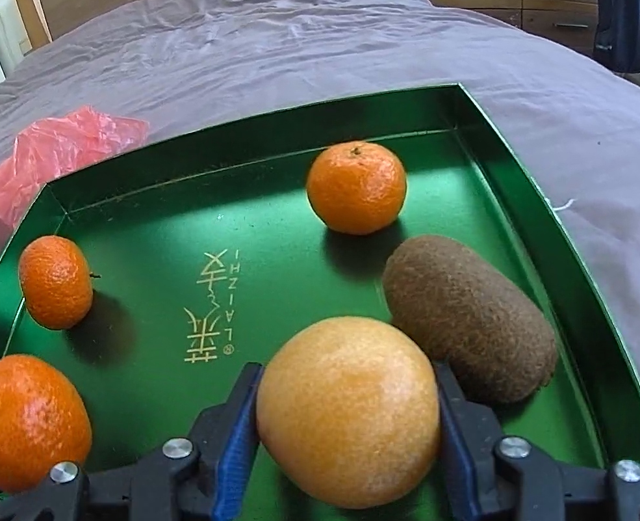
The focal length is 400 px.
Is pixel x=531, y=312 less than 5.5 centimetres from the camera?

No.

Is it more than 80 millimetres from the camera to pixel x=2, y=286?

Yes.

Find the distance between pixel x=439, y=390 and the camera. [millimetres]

93

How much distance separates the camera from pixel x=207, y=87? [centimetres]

39.2

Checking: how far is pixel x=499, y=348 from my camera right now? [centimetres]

10.2

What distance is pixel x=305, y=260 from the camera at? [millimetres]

181

